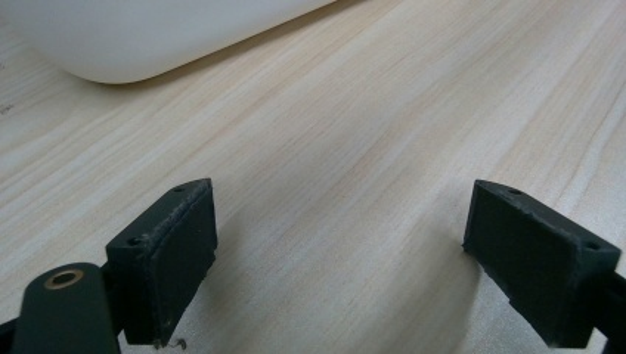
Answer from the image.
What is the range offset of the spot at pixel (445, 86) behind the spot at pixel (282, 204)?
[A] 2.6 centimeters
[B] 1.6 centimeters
A
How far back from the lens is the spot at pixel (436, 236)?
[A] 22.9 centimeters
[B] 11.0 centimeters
B
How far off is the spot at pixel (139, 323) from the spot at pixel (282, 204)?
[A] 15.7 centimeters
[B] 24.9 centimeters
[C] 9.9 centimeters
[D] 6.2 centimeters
D
